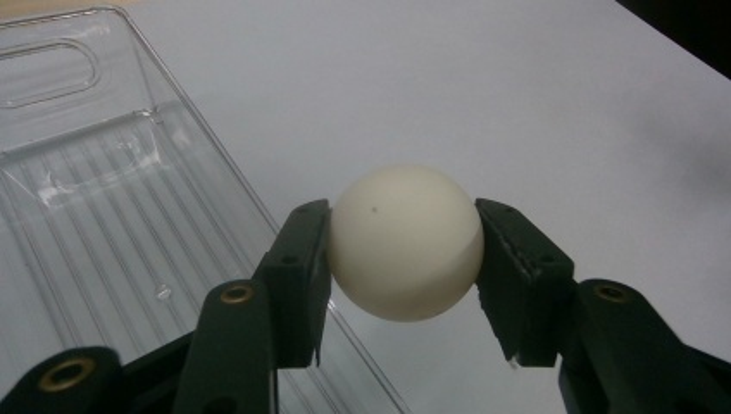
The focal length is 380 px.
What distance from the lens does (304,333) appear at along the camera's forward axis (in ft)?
0.243

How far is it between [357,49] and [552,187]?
0.662 ft

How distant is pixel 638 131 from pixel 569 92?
75 millimetres

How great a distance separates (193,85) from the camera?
27.1 cm

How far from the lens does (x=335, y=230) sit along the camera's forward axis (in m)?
0.091

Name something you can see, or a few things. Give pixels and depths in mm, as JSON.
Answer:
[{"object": "white ball", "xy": [406, 242], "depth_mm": 77}, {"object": "ribbed bin floor", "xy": [112, 233], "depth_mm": 206}]

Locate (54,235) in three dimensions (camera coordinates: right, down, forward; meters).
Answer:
(-0.167, 0.015, 0.199)

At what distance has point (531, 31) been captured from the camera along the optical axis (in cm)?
40.7

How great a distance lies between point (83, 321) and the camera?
0.183 m

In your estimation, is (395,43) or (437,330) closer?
(437,330)

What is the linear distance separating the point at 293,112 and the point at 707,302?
1.110 feet

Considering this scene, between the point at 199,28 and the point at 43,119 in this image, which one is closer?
the point at 43,119

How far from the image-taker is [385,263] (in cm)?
8.1

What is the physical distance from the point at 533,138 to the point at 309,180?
0.200m

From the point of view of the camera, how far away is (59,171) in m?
0.216

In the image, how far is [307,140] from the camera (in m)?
0.268

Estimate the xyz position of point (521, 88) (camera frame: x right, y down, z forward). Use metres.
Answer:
(0.147, -0.112, 0.353)

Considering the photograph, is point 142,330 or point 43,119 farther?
point 43,119
